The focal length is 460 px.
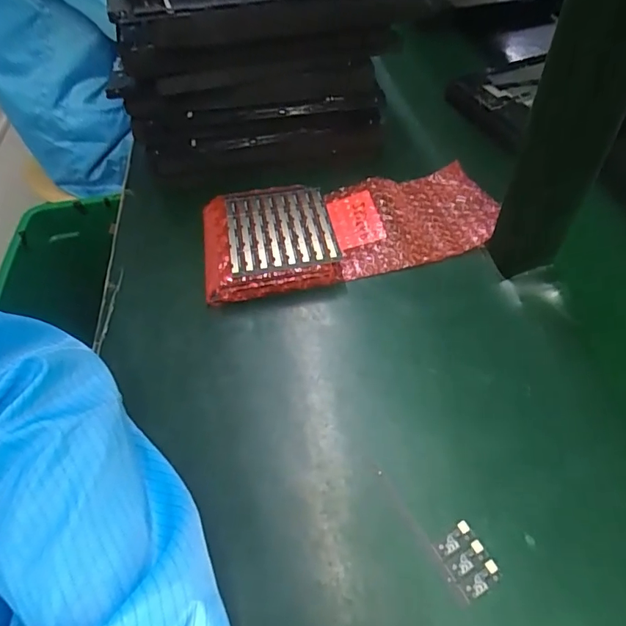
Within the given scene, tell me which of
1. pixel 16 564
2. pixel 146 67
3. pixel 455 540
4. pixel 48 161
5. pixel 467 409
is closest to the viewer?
pixel 16 564

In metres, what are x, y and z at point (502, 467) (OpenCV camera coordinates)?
(0.125, 0.101, 0.301)

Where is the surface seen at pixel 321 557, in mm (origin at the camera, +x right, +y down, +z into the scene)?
(5, 142, 277)

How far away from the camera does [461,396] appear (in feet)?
1.08

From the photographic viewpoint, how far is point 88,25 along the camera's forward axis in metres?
0.71

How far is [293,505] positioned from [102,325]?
0.727 ft

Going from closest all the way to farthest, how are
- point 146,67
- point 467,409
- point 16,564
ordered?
point 16,564, point 467,409, point 146,67

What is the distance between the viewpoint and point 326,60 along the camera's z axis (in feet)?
1.39

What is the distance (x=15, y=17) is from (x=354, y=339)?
31.46 inches

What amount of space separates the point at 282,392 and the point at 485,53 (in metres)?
0.76

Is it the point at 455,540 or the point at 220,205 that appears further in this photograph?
the point at 220,205

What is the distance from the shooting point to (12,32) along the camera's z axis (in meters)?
0.76

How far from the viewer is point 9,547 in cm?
24.0

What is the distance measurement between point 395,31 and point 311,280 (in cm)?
28.0

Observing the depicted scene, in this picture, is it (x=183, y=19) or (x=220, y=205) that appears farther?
(x=220, y=205)

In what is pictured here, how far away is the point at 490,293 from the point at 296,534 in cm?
23.6

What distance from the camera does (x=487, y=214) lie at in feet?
1.38

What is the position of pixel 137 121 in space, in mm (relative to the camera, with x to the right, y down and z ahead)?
(-167, -184, 440)

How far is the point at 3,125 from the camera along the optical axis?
37.91 inches

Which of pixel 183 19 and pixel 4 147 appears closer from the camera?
pixel 183 19

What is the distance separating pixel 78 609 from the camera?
8.81 inches

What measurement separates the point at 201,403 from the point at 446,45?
734 millimetres

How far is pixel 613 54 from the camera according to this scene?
0.25 m
